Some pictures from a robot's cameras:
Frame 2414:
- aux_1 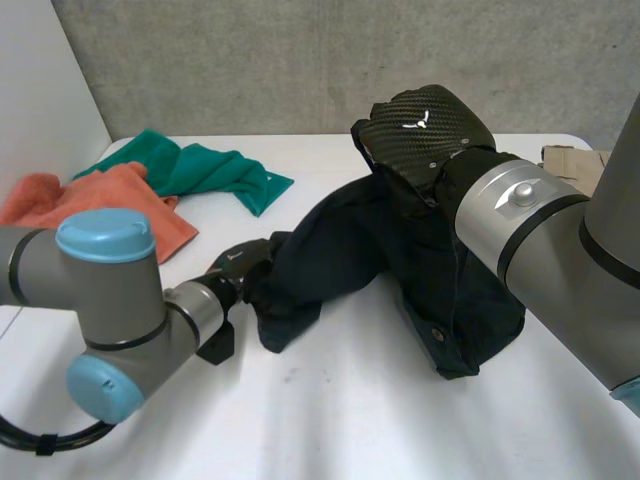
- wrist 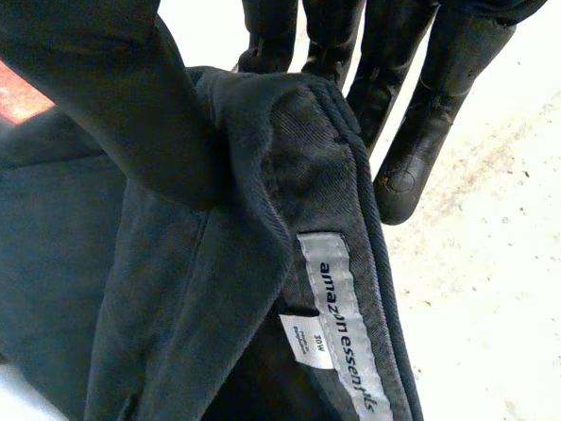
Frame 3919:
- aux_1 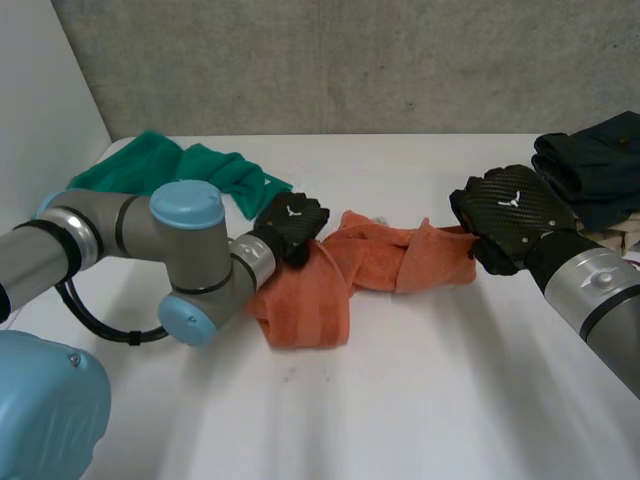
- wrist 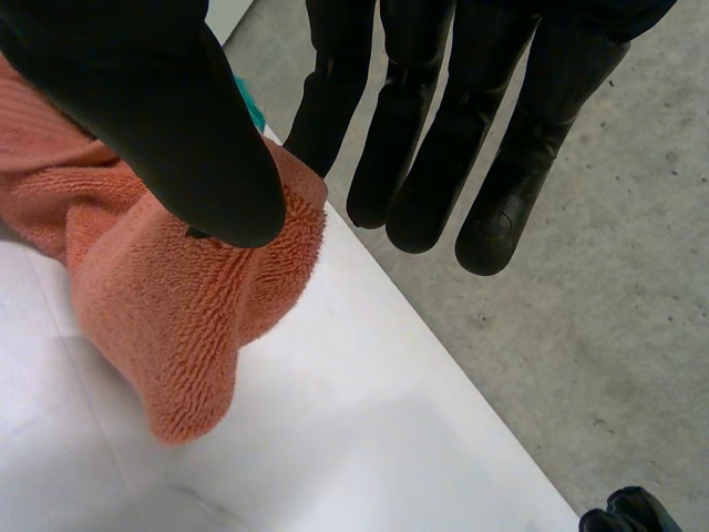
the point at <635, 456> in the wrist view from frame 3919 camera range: 566 mm
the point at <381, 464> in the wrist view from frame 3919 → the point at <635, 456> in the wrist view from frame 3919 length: 412 mm
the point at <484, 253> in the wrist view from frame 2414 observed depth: 613 mm
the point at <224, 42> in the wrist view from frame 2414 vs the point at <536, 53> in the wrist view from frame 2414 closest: the point at <536, 53> in the wrist view from frame 2414
